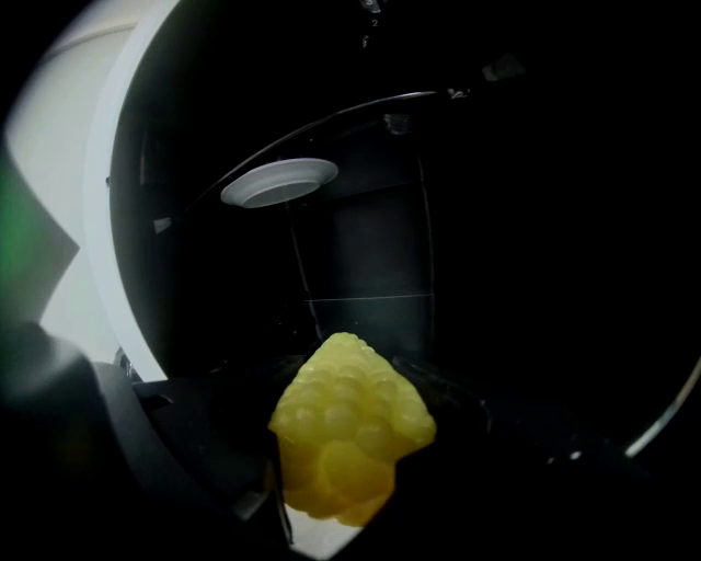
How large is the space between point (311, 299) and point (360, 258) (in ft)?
0.546

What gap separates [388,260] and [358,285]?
8.2cm

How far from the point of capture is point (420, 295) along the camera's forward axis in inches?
11.95

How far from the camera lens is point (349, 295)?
0.356 metres

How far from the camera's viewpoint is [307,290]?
1.297ft

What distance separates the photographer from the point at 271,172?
16.2 cm

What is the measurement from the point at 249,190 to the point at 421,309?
0.345m

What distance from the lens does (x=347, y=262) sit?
33.5 centimetres

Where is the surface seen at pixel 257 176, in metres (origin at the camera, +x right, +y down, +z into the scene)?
(-0.109, -0.118, 0.162)

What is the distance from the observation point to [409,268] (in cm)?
29.8

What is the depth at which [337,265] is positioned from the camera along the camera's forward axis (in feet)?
1.134

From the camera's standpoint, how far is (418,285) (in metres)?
0.299

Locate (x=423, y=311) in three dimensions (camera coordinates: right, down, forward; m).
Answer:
(0.142, 0.067, 0.307)

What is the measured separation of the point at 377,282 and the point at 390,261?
50mm

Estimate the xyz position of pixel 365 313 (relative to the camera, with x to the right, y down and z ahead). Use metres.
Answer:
(0.031, 0.080, 0.358)

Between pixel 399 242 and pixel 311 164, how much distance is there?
0.628ft

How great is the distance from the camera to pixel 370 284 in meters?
0.333
